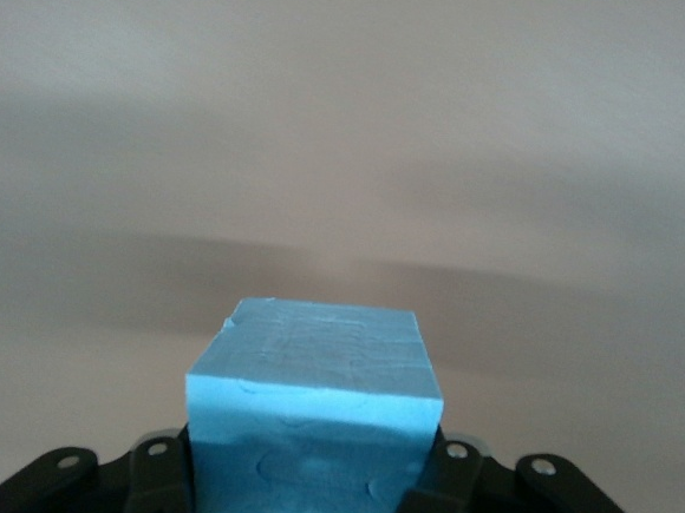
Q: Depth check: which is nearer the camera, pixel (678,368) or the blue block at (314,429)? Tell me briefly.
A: Should be the blue block at (314,429).
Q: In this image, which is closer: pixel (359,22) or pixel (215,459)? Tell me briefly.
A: Pixel (215,459) is nearer the lens.
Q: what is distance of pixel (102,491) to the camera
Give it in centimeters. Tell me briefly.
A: I'd estimate 10.5 cm.
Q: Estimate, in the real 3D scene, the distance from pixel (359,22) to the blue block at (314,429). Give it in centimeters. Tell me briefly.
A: Just about 19.3 cm.
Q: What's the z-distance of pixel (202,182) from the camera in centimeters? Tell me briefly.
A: Maybe 24.9 cm.
